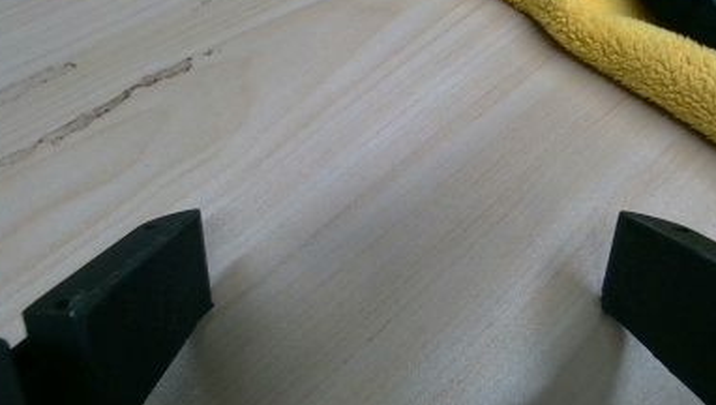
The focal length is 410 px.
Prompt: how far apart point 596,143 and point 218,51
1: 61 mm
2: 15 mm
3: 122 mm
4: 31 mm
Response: 3

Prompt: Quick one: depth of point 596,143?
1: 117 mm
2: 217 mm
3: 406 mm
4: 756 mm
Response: 1

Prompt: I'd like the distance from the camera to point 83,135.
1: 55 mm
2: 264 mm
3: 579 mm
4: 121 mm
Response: 4

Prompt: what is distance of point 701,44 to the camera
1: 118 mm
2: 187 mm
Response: 1

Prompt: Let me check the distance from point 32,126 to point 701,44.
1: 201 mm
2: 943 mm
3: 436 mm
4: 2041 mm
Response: 1

